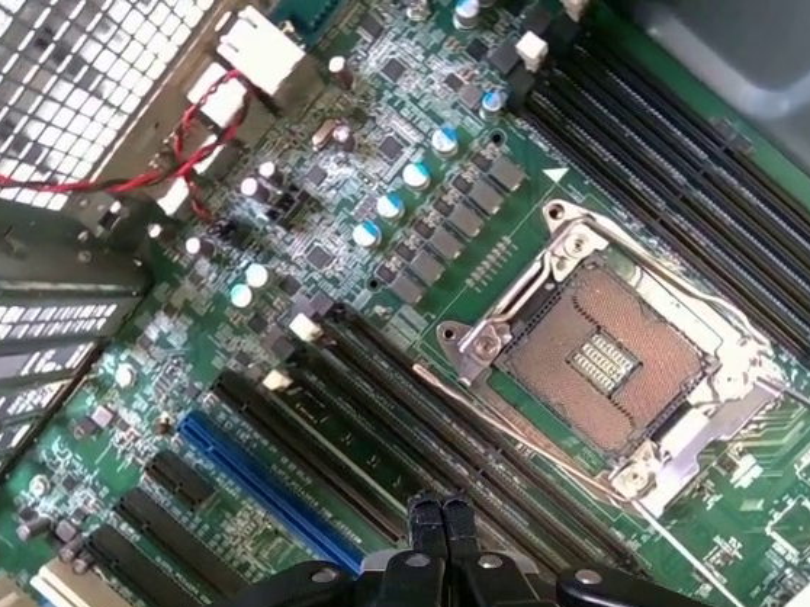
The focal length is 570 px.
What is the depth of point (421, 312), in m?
0.205
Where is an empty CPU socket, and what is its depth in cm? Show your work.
Position in the image: (610, 356)
Edge pixels: (541, 305), (667, 417)
Size in the image = √((667 − 541)² + (417 − 305)²) = 169 px
Real size ≈ 5.9 cm
Distance from the camera = focal length × real size ÷ size in the image = 570 × 5.9 ÷ 169 = 19.9 cm
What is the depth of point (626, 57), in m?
0.189
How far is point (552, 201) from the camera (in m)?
0.195
